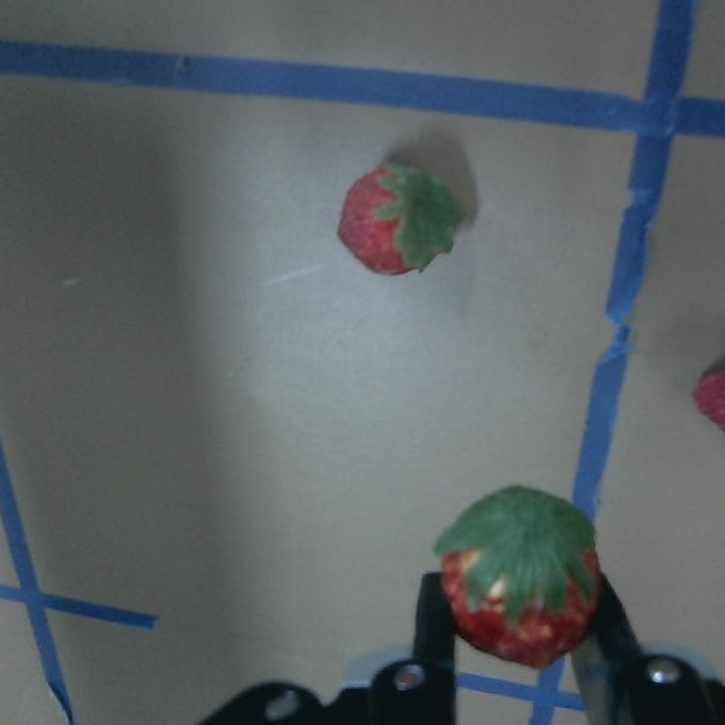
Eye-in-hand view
In reality, the strawberry seen at column 521, row 567 is 2.8 cm wide.
